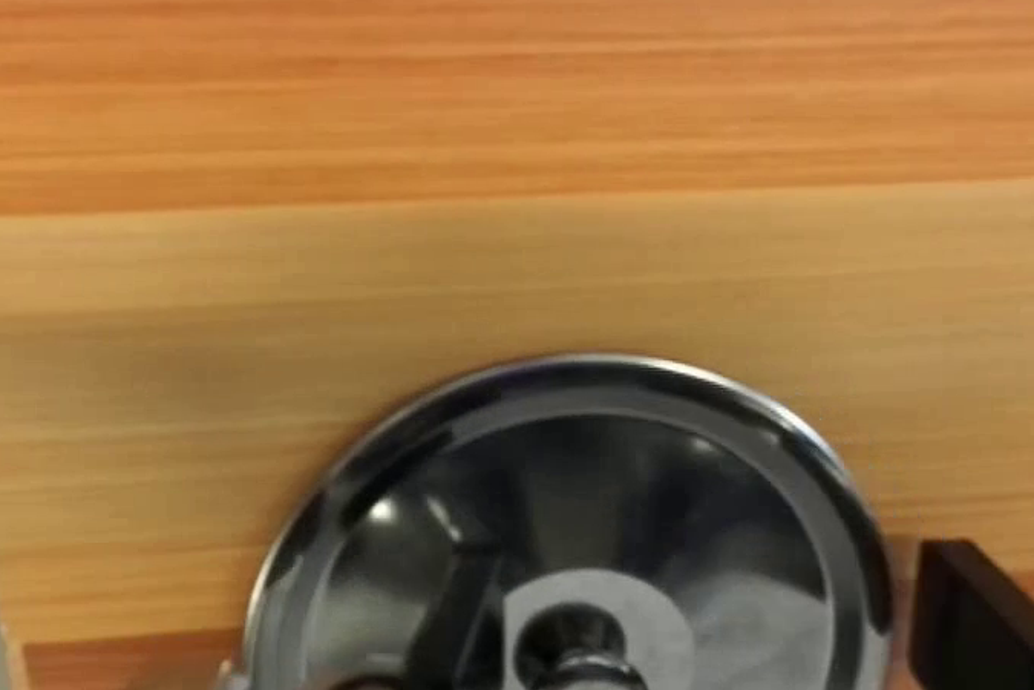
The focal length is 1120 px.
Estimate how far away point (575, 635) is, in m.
0.17
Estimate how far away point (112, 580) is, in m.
0.17
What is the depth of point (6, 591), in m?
0.17
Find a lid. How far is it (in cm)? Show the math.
Pixel: (711, 512)
Opposite edges: (309, 492), (884, 675)
Size in the image = √((884 − 309)² + (675 − 492)²) = 603 px
Real size ≈ 9.4 cm
Distance from the camera = focal length × real size / size in the image = 1120 × 9.4 / 603 = 17.5 cm
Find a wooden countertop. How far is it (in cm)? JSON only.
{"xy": [711, 267], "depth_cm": 15.8}
